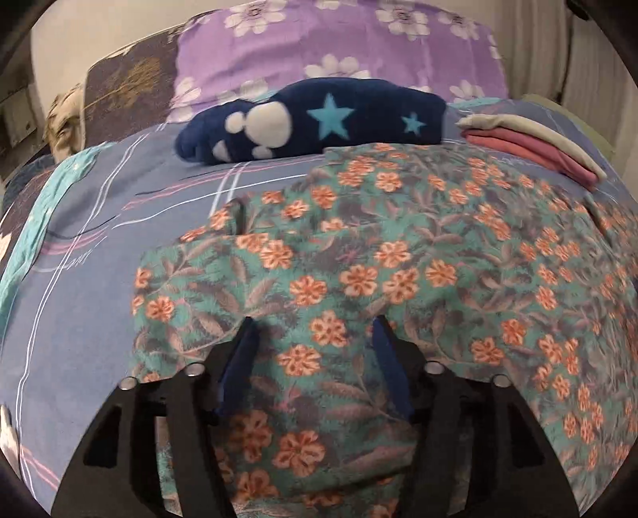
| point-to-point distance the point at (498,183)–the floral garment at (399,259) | 16.6 cm |
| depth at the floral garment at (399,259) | 13.2 cm |
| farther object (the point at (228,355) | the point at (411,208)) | The point at (411,208) |
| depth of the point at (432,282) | 11.9 cm |
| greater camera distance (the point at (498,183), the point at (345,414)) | The point at (498,183) |
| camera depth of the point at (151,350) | 9.9 cm |
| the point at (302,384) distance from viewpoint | 9.4 cm |
